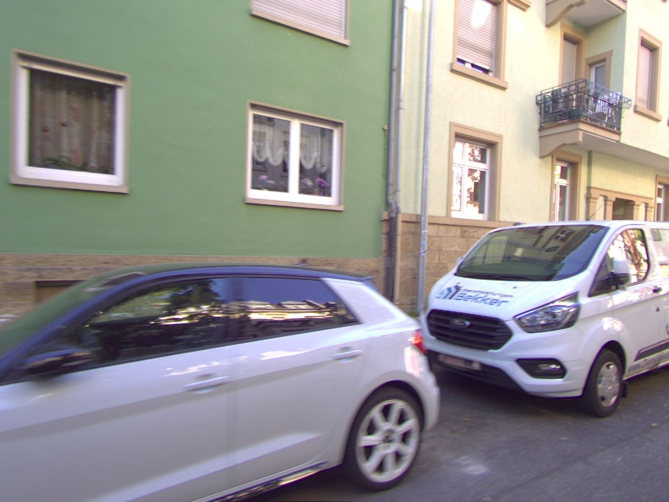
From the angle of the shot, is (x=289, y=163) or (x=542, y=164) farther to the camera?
(x=542, y=164)

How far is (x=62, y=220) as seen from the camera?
211 inches

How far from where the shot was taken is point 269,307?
3.72 metres

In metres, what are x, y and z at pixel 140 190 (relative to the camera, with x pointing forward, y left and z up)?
(5.89, 2.85, 0.86)

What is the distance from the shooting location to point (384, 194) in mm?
8422

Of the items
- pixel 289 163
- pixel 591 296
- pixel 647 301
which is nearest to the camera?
pixel 591 296

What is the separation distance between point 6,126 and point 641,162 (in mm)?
17345

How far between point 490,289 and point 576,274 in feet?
2.65

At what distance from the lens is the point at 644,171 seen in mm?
14677

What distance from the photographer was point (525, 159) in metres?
11.1

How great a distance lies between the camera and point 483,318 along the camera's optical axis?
4219mm

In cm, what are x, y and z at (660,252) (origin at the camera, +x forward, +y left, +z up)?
(508, -383, -2)

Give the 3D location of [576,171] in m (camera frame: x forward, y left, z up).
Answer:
(12.36, -6.99, 2.22)

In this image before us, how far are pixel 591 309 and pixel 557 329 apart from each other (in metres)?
0.49

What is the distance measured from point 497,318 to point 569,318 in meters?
0.62

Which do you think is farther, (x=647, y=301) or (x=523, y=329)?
(x=647, y=301)

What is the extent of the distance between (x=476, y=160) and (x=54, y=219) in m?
8.89

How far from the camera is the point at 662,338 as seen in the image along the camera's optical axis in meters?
4.97

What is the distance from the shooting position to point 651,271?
16.1ft

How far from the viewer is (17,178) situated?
5.04 meters

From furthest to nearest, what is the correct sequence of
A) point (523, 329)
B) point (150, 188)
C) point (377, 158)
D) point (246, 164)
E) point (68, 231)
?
point (377, 158) > point (246, 164) > point (150, 188) > point (68, 231) > point (523, 329)

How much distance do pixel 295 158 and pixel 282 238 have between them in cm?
144

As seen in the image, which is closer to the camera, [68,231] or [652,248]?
[652,248]
